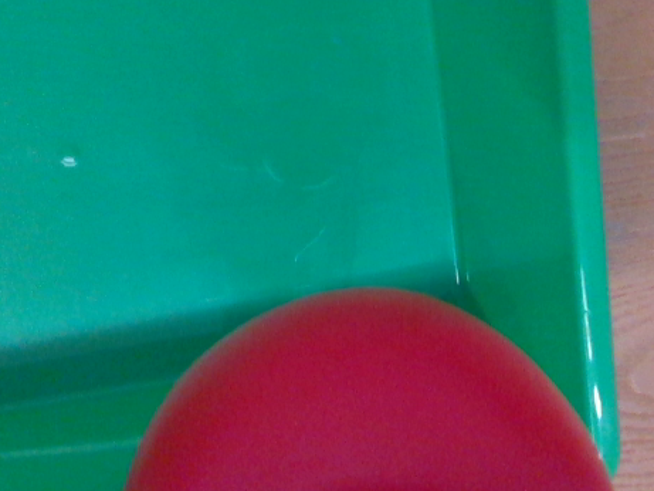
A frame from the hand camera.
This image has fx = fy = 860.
Operator: How much distance separates the camera from the spot at pixel <600, 23>? Roughly is fine. Tell me briefly.
Robot: It's roughly 40 centimeters from the lens.
Operator: Checking: how far is the spot at pixel <112, 379> from my camera right now? Roughly is fine. Tell me briefly.
Robot: 43 centimeters.
Operator: Quick one: depth of the spot at pixel <457, 115>? Roughly is fine. Tell me briefly.
Robot: The depth is 39 centimeters.
Operator: What depth would a depth sensor at the camera report for the spot at pixel <222, 119>? Roughly is fine. Tell me briefly.
Robot: Its depth is about 40 centimeters.
Operator: Camera distance of the spot at pixel <490, 320>? Roughly is fine. Tell me briefly.
Robot: Looks like 40 centimeters.
Operator: Range to the spot at pixel <71, 412>? Roughly is fine. Tell me briefly.
Robot: Roughly 42 centimeters.
Operator: Estimate the true distance between the spot at pixel <490, 320> and the spot at pixel <457, 115>. Roughly is fine. Tell me briefly.
Robot: They're about 10 centimeters apart.
Operator: Please tell me the depth of the spot at pixel <510, 196> as seen from the camera. Roughly is fine. Tell me briefly.
Robot: 34 centimeters or so.
